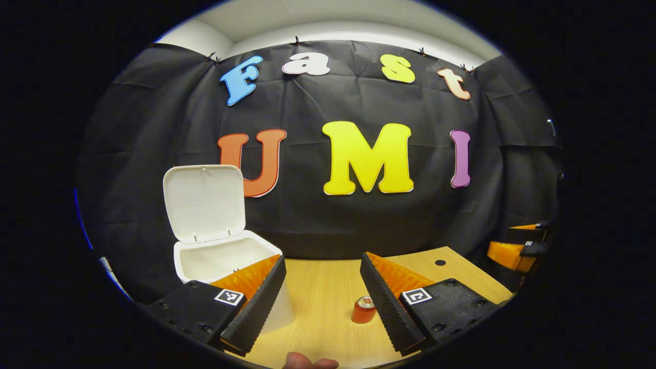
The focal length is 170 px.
deeper object, the point at (397,283) vs the pop can at (364,310) - the pop can at (364,310)
the pop can at (364,310)–the point at (366,137) distance - 636 mm
the point at (258,74) depth - 586 mm
